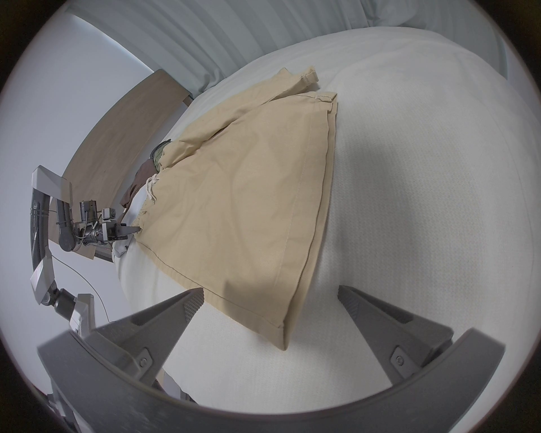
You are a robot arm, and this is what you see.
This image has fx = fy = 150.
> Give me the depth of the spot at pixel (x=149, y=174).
~16.6 in
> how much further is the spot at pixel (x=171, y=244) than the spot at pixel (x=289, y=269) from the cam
~3.6 in
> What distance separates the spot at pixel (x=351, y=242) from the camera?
~3.4 in
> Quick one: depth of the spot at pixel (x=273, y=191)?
~5.3 in
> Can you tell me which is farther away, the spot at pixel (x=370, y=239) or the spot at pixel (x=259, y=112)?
the spot at pixel (x=259, y=112)
